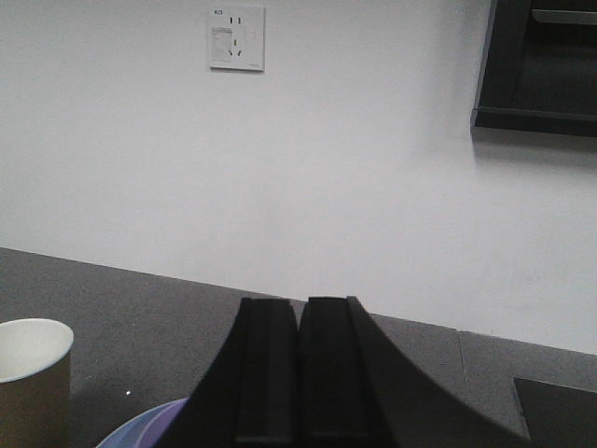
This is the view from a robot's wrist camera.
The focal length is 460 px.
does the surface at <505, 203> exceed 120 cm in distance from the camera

nope

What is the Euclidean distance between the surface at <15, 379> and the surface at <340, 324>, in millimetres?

348 mm

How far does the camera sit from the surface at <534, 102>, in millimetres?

554 mm

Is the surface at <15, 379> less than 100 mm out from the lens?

nope

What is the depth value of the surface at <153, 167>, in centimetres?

75.9 cm

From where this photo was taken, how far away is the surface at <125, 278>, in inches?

31.1 in

